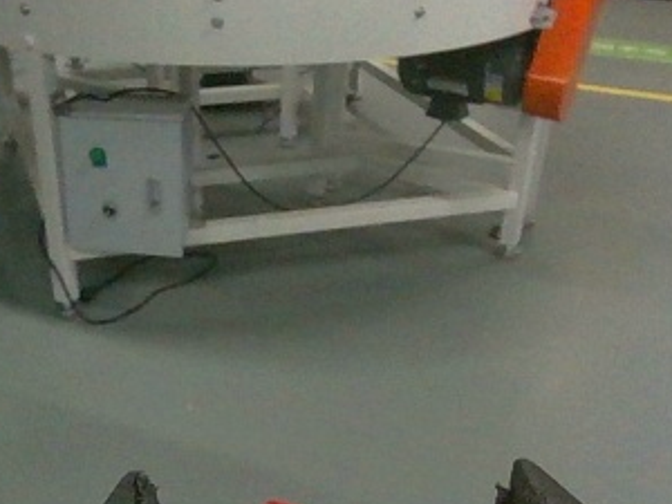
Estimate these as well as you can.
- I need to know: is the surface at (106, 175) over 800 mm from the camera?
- Yep.
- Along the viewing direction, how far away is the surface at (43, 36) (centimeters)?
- 167.8 cm.
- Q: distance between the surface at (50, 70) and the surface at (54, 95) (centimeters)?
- 8.6 cm.
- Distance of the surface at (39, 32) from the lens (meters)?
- 1.680 m.
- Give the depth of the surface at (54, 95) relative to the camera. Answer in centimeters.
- 182.0 cm.
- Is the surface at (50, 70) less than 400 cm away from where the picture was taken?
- Yep.
